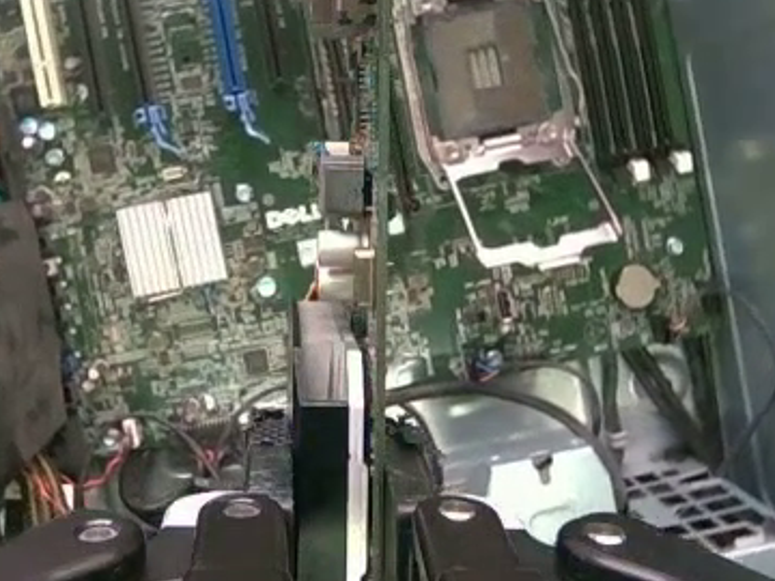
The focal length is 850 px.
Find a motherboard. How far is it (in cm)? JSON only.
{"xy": [168, 87], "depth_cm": 39.1}
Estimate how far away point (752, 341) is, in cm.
38.3
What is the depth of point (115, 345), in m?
0.393
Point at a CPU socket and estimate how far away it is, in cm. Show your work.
Pixel: (494, 89)
Opposite edges: (416, 136), (580, 90)
Span in pixels = sqrt((580 - 416)**2 + (136 - 90)**2) = 170 px
Actual span ~ 8.0 cm
Depth = focal length * actual span / span in pixels = 850 * 8.0 / 170 = 40.0 cm
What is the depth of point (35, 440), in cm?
32.5
